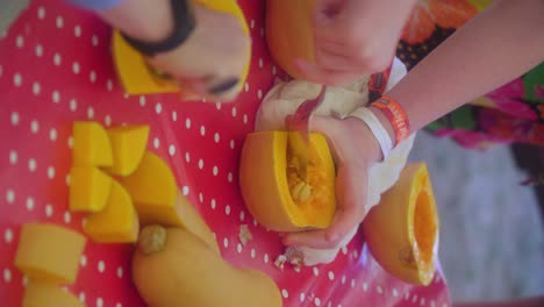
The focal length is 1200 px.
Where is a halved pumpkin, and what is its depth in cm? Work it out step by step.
Pixel: (406, 227)
Edge pixels: (403, 279), (408, 164)
Span in the image = sqrt((408 - 403)^2 + (279 - 164)^2) = 115 px
Actual span: about 13.9 cm
Distance from the camera = focal length * actual span / span in the image = 1200 * 13.9 / 115 = 145.0 cm
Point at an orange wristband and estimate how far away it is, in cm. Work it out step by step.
Pixel: (394, 116)
Edge pixels: (383, 95), (406, 137)
Span in the image = sqrt((406 - 383)^2 + (137 - 95)^2) = 48 px
Actual span: about 5.3 cm
Distance from the camera = focal length * actual span / span in the image = 1200 * 5.3 / 48 = 132.5 cm
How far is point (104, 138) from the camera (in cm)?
106.6
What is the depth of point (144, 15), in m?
0.940
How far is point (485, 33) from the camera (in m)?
1.323
